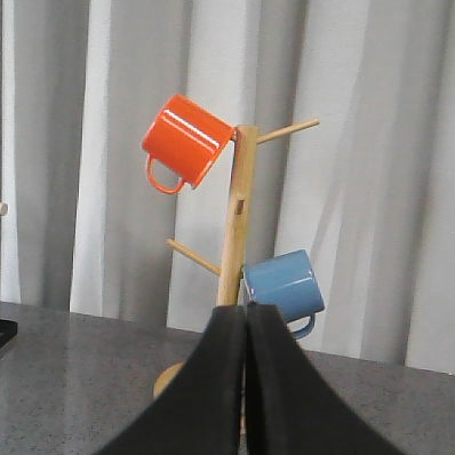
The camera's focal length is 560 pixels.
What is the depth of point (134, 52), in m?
0.695
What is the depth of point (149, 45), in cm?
70.3
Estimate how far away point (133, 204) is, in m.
0.749
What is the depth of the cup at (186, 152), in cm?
52.8
